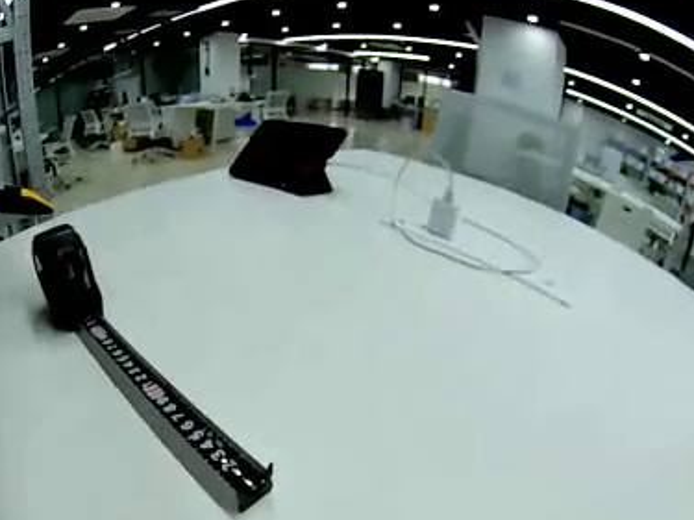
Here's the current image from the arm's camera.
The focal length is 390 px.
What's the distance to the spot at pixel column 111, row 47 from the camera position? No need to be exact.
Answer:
445 centimetres.
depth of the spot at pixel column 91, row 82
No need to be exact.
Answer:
448 centimetres.
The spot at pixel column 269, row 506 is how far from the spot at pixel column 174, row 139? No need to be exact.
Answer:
437 centimetres.
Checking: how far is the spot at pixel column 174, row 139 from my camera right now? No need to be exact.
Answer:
387 centimetres.
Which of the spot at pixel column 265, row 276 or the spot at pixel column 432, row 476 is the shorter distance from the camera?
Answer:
The spot at pixel column 432, row 476.
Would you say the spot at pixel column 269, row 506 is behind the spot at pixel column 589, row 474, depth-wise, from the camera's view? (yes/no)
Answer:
No.
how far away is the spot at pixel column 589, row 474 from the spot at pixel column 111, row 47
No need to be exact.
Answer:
643 centimetres.
